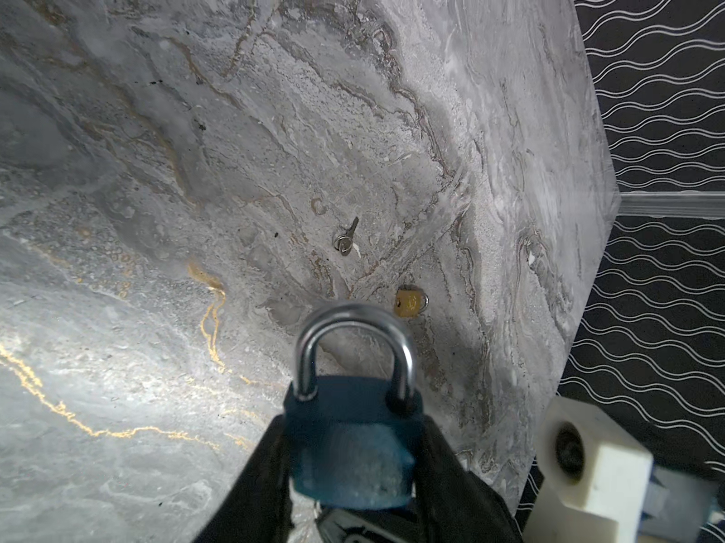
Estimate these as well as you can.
### Is distance camera to the spot at 651,264 smaller than 1000 mm? True or false?
True.

### Is distance camera to the spot at 13,483 smaller than 300 mm? True or false?
True.

### Is distance camera to the spot at 99,174 smaller than 100 mm? True or false?
False.

### Is distance camera to the spot at 393,418 smaller than 200 mm? True or false?
True.

### Is distance camera to the spot at 277,56 smaller than 88 mm? True or false?
False.

### Is distance camera to the spot at 363,397 smaller than 60 mm? True or false?
False.

### Let me know the depth of the spot at 438,81. Measure in mm. Just the number.
284

### Compute the norm of the vector from the spot at 277,56 to the spot at 438,81. Measure in mm. Just the number.
162

